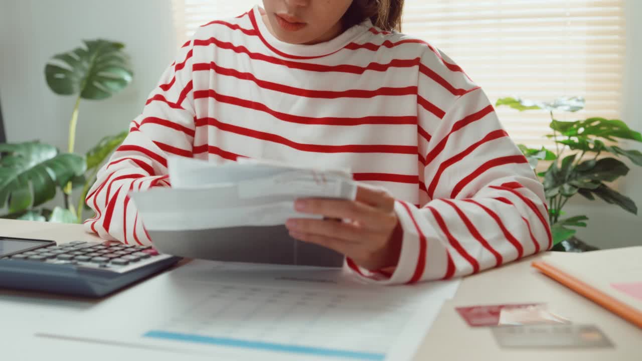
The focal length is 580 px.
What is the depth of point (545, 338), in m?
0.462
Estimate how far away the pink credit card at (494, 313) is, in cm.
51.3
